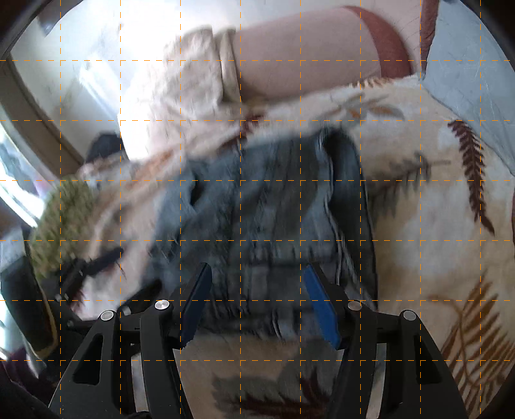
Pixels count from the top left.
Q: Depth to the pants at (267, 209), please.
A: About 16.3 centimeters.
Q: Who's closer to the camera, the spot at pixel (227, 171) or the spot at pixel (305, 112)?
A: It's the spot at pixel (227, 171).
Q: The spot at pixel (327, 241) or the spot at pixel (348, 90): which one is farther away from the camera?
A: The spot at pixel (348, 90).
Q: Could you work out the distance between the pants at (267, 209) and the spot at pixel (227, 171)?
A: About 5.7 centimeters apart.
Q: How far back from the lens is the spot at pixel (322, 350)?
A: The depth is 12.0 centimeters.
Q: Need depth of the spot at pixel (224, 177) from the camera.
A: Roughly 18.3 centimeters.
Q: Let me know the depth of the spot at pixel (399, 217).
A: 15.3 centimeters.
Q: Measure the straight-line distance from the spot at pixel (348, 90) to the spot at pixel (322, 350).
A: 44.0 centimeters
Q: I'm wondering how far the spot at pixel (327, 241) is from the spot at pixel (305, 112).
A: It comes to 28.3 centimeters.
